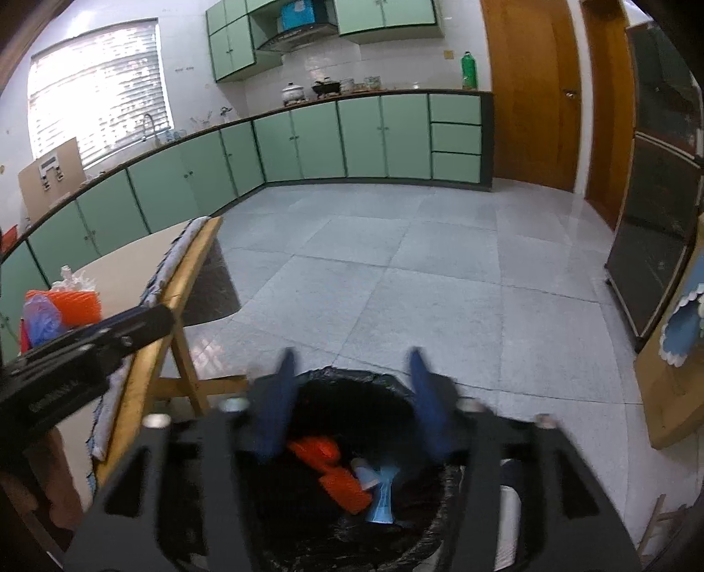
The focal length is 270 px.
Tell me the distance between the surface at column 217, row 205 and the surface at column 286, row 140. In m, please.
0.85 meters
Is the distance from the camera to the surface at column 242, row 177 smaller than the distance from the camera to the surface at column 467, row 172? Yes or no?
no
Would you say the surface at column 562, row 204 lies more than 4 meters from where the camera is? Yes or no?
no
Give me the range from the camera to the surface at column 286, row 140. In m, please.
2.12 meters
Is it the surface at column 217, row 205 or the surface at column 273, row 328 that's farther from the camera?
the surface at column 217, row 205
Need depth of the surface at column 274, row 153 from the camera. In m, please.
2.25 meters
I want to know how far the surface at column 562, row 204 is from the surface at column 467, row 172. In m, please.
0.82 meters
